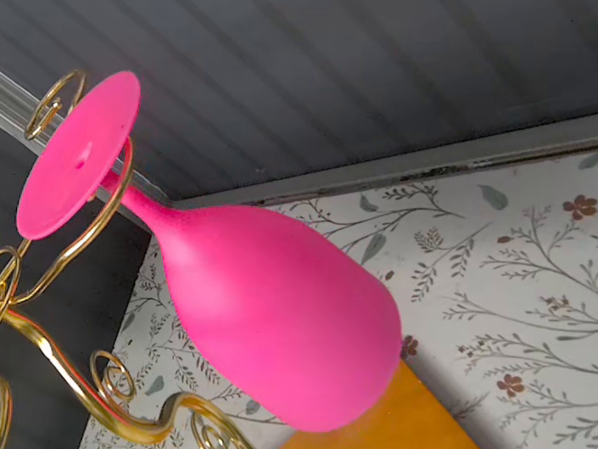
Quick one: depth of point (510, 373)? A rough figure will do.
Its depth is about 46 centimetres.

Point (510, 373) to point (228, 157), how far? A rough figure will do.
I get 37 centimetres.

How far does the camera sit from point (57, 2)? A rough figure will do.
Roughly 52 centimetres from the viewpoint.

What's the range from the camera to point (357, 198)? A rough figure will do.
Its depth is about 61 centimetres.

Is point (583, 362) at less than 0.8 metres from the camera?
yep

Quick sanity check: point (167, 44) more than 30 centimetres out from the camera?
yep

